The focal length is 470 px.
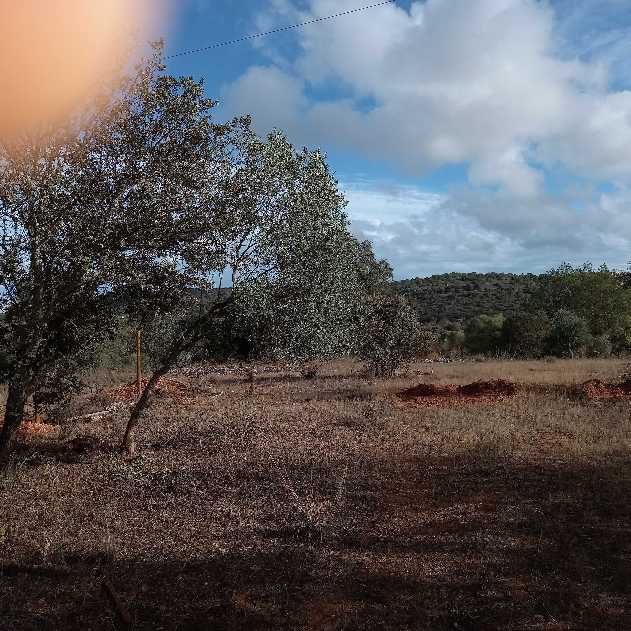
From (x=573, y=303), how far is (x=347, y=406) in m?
34.8

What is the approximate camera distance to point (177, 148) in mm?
6805

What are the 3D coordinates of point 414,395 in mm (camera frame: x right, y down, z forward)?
(2990, 2422, 14328)

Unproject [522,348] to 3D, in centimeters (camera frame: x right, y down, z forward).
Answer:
(1283, 203, 2936)

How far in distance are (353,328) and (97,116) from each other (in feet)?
16.2

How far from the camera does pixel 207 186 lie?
684 centimetres

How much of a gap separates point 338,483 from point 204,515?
1.67 meters

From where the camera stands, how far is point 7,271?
19.5ft

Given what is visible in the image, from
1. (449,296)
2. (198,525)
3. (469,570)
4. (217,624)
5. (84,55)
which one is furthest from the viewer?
(449,296)

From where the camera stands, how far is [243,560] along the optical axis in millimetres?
4395

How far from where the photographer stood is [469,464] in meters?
7.38

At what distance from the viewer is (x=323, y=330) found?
6758 mm

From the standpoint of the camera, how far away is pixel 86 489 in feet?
20.1

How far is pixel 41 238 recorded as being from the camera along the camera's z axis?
561 cm

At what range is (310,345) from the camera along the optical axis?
6594mm

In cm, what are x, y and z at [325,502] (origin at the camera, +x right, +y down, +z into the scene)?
(10, 197, 498)

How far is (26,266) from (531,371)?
734 inches

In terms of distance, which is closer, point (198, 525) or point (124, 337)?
point (198, 525)

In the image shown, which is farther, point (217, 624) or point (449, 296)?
point (449, 296)

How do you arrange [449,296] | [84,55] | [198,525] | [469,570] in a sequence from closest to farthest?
[469,570] → [198,525] → [84,55] → [449,296]

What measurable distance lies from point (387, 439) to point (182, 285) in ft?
15.8

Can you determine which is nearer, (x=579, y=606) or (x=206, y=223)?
(x=579, y=606)

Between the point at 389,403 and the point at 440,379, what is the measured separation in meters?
6.41
